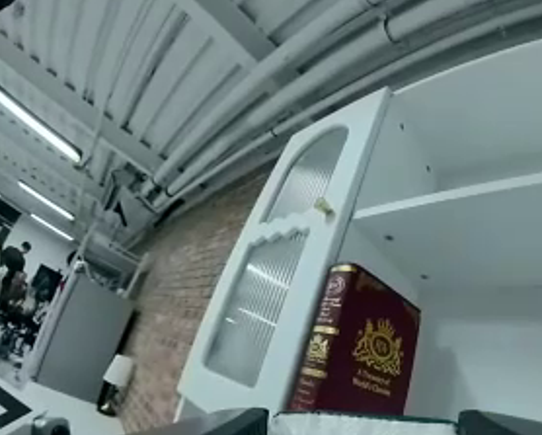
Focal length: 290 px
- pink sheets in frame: NO
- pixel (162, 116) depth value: 269 cm
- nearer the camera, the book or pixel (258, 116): the book
